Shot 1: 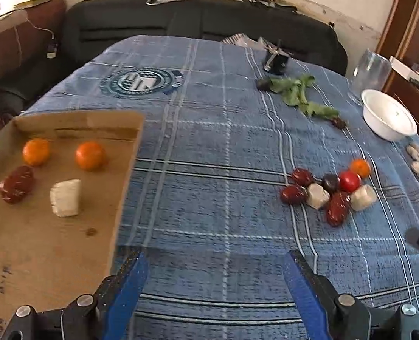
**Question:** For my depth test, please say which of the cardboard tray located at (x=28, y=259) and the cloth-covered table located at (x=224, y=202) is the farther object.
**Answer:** cloth-covered table

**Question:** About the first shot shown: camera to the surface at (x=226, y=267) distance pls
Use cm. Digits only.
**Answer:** 18.4

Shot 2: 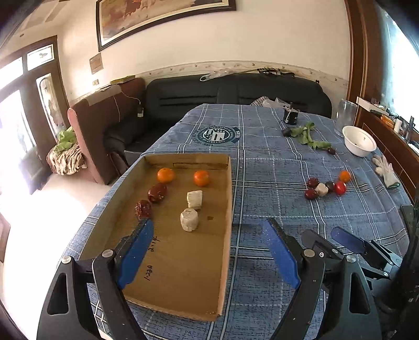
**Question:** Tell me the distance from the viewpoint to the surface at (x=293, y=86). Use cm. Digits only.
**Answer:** 110.4

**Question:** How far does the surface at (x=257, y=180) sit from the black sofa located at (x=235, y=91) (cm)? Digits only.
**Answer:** 119.5

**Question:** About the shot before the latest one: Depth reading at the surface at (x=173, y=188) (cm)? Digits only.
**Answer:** 23.8

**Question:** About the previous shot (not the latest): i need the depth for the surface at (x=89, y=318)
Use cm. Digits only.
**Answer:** 6.2

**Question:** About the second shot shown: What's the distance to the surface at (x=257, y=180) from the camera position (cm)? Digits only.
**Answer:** 33.2

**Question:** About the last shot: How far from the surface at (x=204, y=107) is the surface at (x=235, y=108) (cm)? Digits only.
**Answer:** 14.4

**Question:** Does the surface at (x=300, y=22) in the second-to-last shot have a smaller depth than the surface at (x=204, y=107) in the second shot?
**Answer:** nope

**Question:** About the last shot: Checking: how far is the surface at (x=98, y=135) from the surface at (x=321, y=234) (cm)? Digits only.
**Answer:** 163.3

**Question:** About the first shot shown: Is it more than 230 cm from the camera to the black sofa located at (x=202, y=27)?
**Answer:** nope

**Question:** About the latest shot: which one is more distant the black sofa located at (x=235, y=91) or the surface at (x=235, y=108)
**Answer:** black sofa located at (x=235, y=91)

